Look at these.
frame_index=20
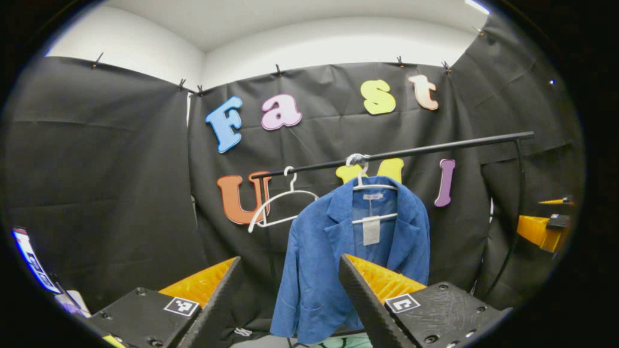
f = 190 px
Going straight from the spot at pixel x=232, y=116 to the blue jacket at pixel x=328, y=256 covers 92.3 cm.
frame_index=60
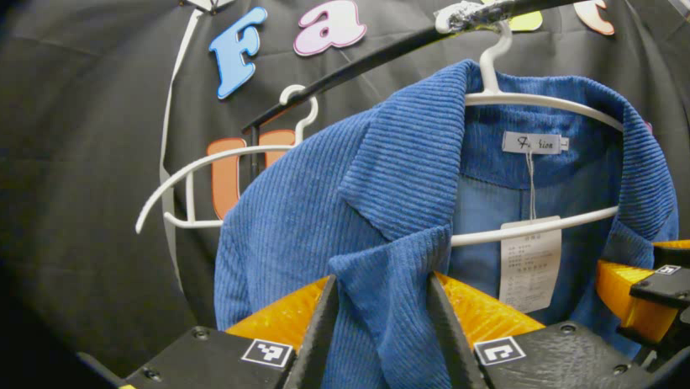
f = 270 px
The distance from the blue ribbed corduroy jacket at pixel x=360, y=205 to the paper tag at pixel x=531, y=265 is 12.7 cm.
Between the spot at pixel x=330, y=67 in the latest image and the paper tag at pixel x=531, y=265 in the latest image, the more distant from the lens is the spot at pixel x=330, y=67 in the latest image.
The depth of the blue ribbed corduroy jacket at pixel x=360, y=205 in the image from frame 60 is 13.8 cm.
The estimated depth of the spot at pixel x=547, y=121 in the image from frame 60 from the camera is 13.6 cm.
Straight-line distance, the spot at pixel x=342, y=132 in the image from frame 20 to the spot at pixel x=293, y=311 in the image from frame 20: 87.8 cm.
